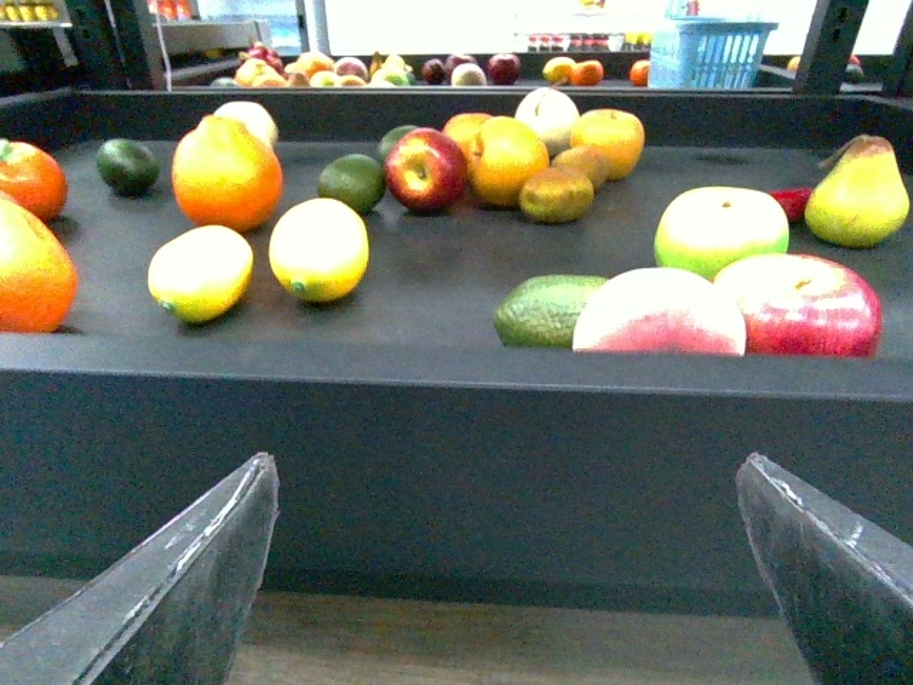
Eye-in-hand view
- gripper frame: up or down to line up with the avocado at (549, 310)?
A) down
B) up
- A
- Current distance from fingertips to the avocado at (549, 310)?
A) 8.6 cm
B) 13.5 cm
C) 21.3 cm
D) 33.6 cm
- C
